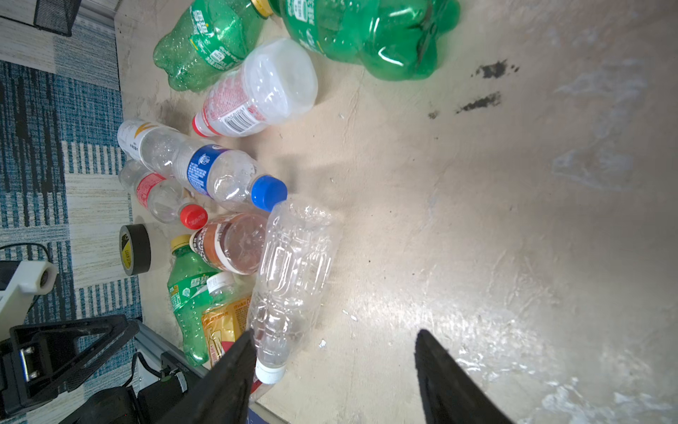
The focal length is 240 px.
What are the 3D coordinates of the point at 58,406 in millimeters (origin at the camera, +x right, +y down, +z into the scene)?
(-617, 411, 529)

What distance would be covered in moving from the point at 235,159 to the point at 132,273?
1.546 ft

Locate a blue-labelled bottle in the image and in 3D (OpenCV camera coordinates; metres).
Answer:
(216,172), at (-0.114, -0.033, 0.230)

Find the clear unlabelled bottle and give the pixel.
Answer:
(293, 271)

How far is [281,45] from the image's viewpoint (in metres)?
0.17

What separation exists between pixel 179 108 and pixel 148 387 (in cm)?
44.4

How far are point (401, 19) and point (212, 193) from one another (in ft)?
0.68

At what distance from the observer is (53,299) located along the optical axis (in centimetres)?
53.0

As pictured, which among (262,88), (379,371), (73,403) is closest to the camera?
(262,88)

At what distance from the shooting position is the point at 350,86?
0.660ft

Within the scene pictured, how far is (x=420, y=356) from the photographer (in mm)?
89

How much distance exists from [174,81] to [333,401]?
372 millimetres

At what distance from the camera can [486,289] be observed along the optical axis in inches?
6.04

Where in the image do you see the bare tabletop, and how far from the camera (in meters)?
(477,220), 0.154 meters

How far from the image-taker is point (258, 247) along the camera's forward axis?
0.24 metres

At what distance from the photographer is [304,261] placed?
0.601 feet

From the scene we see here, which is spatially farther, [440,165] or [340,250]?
[340,250]

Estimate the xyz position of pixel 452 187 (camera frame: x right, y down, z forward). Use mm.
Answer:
(79, -14, 161)

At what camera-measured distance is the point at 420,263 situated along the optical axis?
0.18 meters

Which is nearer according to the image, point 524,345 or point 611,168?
point 611,168
